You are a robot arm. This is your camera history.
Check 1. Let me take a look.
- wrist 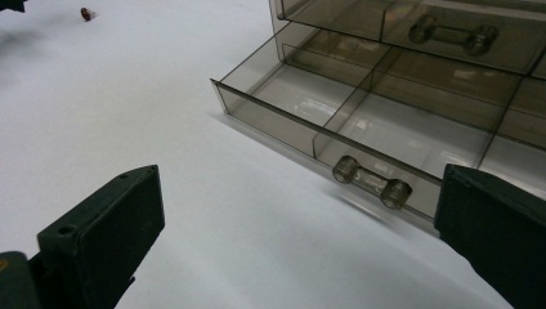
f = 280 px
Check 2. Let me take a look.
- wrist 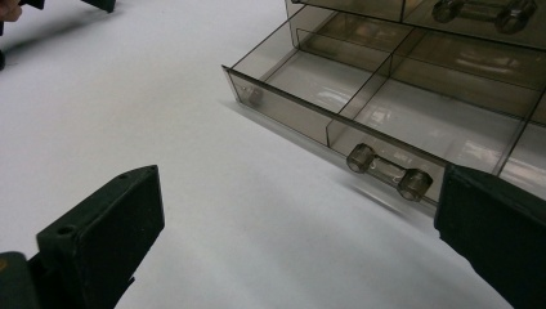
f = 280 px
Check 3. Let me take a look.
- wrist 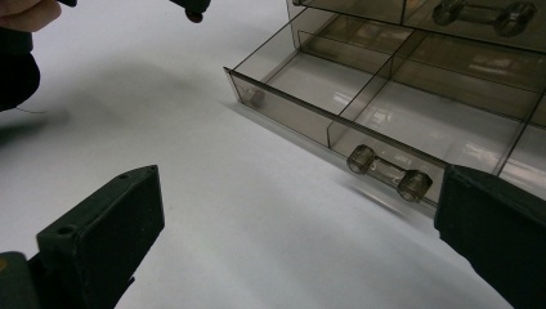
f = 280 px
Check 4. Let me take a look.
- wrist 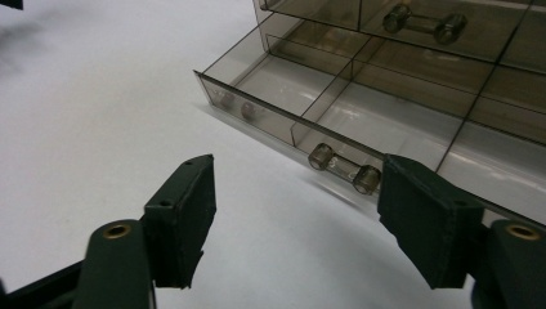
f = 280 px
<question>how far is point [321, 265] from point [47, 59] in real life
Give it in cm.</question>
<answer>About 34.3 cm apart.</answer>
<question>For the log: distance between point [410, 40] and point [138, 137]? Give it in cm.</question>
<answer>roughly 17.7 cm</answer>
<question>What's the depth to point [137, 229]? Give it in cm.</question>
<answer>6.4 cm.</answer>
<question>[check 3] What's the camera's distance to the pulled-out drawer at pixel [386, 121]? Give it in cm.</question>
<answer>Approximately 15.9 cm.</answer>
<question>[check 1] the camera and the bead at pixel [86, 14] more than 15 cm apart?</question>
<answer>Yes</answer>
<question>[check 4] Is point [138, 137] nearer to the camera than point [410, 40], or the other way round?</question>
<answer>Point [410, 40].</answer>
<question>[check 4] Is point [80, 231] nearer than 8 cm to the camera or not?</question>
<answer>No</answer>
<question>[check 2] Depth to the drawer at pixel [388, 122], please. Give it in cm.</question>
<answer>It's about 15.7 cm away.</answer>
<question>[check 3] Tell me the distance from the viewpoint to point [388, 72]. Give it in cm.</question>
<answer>Its depth is about 16.9 cm.</answer>
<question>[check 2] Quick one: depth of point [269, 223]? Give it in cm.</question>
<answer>The camera is 13.4 cm from point [269, 223].</answer>
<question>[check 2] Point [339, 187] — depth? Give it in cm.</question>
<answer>Around 13.9 cm.</answer>
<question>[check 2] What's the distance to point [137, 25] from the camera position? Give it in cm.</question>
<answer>31.4 cm or so.</answer>
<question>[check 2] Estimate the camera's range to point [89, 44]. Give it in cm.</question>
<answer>Somewhere near 30.9 cm.</answer>
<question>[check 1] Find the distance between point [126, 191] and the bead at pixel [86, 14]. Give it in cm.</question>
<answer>That's roughly 40.1 cm.</answer>
